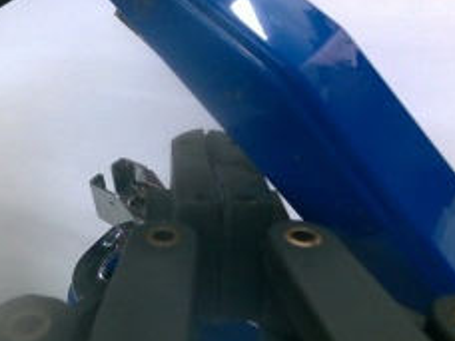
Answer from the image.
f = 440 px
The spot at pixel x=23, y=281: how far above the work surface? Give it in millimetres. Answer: about 0 millimeters
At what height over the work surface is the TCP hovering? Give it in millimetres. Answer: about 49 millimeters
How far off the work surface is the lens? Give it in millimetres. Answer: about 124 millimeters
